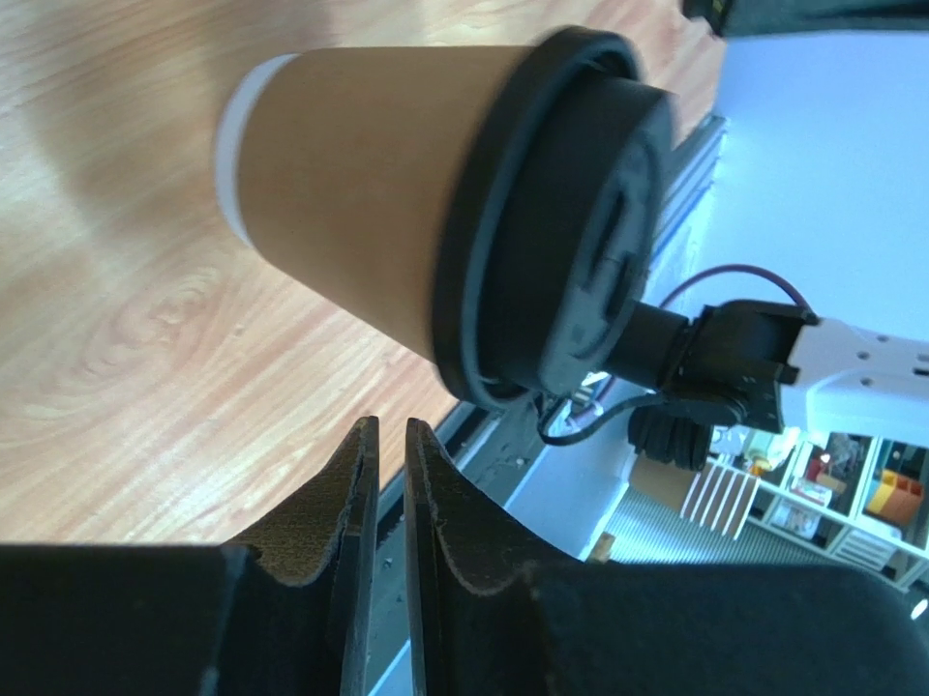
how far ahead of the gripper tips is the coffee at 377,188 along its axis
3.3 cm or so.
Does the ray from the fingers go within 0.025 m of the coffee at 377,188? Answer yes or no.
No
